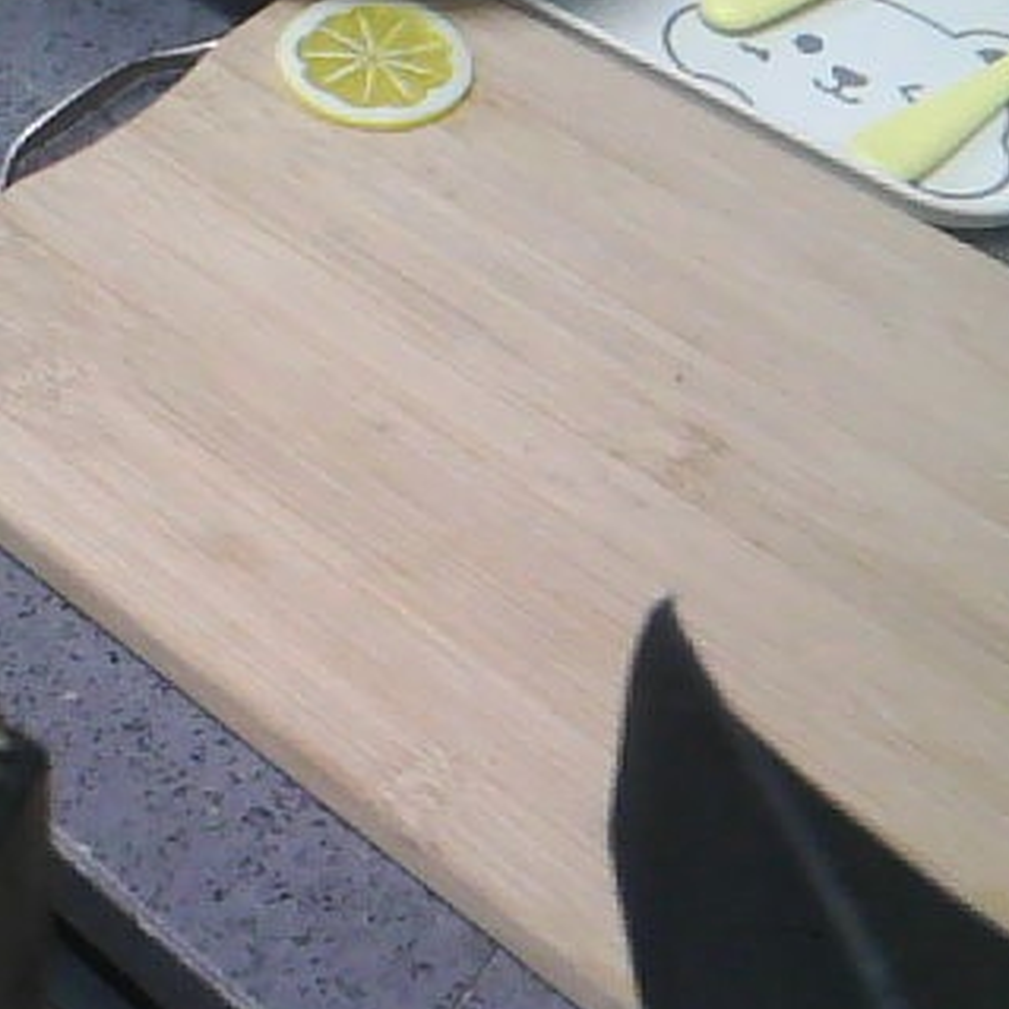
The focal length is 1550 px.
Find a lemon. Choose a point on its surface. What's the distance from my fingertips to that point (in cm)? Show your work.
Where the fingertips would meet: at (330, 802), depth: about 11.7 cm
Lemon: at (374, 61), depth: about 45.7 cm
Ahead = object depth - fingertip depth = 45.7 - 11.7 = 34.0 cm
Right of the fingertips: about 2.2 cm
Down from the fingertips: about -12.4 cm
Straight-line distance = sqrt(ahead^2 + right^2 + down^2) = sqrt(34.0^2 + 2.2^2 + (-12.4)^2) = 36.3 cm
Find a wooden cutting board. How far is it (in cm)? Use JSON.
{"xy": [368, 425], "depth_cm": 37.5}
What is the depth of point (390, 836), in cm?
31.6
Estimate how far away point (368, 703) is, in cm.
32.8
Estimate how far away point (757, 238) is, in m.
0.426
